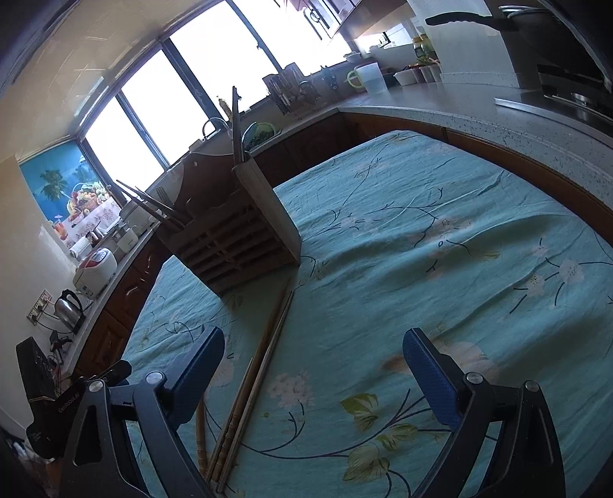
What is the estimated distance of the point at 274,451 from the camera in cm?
13.3

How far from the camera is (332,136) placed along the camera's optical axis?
1.165 metres

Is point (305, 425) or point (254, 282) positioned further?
point (254, 282)

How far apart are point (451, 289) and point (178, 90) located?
2.291 meters

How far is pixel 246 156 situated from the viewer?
0.258m

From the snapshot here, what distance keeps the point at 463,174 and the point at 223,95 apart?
6.459ft

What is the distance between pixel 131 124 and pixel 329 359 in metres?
2.506

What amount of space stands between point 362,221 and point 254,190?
0.135m

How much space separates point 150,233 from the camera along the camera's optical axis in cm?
132.3

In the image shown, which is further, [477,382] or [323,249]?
[323,249]

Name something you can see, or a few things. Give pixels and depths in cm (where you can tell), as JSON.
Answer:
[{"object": "pale speckled counter", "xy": [478, 111], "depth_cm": 25.4}, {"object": "metal kettle", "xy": [69, 310]}]

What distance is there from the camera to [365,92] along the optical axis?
1.175 m

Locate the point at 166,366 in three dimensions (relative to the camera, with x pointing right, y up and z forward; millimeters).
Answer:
(-212, -151, 272)

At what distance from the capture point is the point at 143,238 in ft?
4.335

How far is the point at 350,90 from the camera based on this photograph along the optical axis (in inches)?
50.36

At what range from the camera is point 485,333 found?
12.2cm

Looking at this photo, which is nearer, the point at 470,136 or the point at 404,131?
the point at 470,136

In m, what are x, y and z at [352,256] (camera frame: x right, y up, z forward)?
(0.043, 0.006, 0.246)
